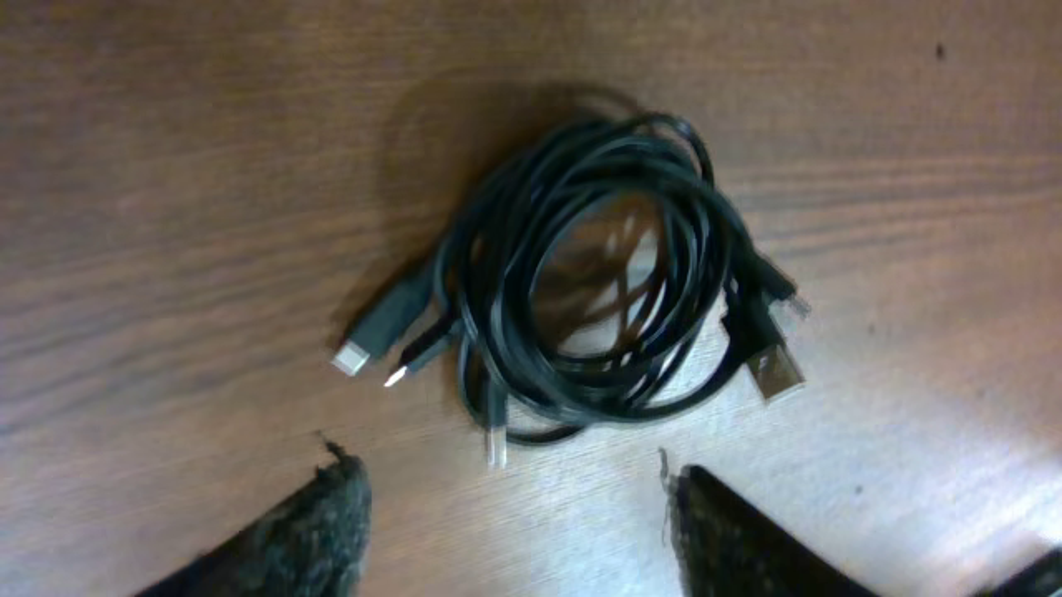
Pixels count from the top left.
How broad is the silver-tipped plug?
0.5 in
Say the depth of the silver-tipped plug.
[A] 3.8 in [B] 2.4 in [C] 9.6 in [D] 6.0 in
[D]
